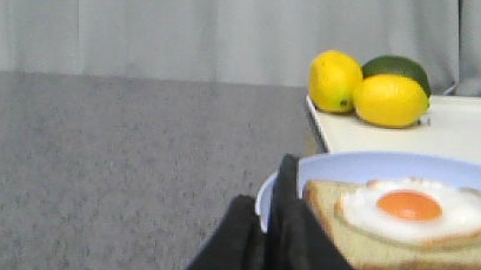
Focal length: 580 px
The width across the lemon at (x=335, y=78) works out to 5.9 cm.
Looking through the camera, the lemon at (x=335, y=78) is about 65.1 cm away.
